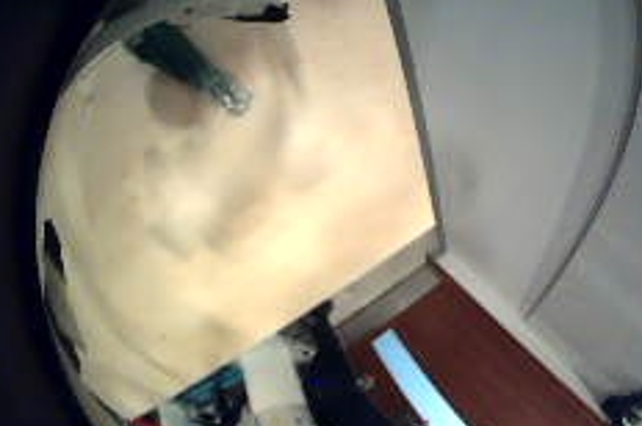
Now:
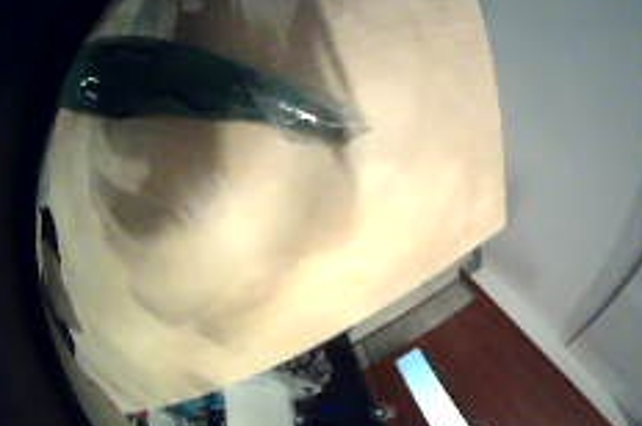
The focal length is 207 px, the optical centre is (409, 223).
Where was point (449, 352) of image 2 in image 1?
[421, 332]
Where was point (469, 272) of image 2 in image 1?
[434, 257]
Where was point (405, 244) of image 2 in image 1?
[371, 237]
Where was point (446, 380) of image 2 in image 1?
[421, 358]
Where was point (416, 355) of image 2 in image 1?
[390, 336]
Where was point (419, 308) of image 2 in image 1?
[390, 293]
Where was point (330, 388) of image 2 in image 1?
[317, 362]
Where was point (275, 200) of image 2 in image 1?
[308, 219]
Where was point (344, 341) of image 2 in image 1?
[325, 325]
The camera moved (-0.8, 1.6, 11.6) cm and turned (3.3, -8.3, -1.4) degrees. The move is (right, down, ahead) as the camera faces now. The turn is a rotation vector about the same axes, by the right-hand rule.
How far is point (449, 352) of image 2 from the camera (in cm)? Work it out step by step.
Match in image 1: (421, 332)
Lens distortion: too large to triangulate
Depth ≈ 120.8 cm
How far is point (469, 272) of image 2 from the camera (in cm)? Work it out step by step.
Match in image 1: (434, 257)
Lens distortion: small
With the camera's turn undone = (434, 257) rotated by (-3.3, 8.3, 1.4) degrees = (465, 272)
Disparity in x = 465 - 469 = -4 px, too small to triangulate
Depth ≈ 152.6 cm
